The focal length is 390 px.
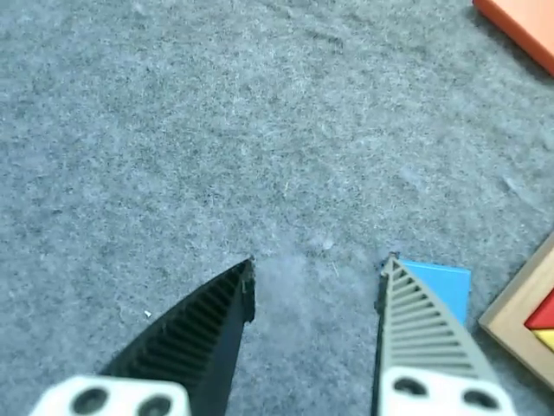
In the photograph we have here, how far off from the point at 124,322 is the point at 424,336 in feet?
0.422

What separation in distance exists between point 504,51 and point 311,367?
0.158 metres

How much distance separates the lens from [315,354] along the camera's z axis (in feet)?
0.535

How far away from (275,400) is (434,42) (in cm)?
16.7

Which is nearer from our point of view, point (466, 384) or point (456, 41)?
point (466, 384)

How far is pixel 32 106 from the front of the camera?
0.181 meters

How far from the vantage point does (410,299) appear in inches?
4.03

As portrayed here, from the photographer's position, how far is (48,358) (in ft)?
0.556

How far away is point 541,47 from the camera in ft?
0.522

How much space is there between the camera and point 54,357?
16.9 centimetres

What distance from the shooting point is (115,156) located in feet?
0.577

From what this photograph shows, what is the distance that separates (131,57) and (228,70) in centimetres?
4.6

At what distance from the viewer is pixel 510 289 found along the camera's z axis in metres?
0.159

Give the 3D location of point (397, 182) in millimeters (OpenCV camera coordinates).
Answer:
(52, -11, 167)

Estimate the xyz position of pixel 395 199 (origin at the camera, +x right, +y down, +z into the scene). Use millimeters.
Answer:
(50, -3, 167)

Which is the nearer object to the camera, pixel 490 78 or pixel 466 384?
pixel 466 384

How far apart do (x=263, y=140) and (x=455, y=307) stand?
10.4 cm

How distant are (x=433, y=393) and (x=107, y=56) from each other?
0.183m

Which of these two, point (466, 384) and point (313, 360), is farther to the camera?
point (313, 360)

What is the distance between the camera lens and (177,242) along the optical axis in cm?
17.0

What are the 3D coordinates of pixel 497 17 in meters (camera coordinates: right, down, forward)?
(0.093, -0.080, 0.164)
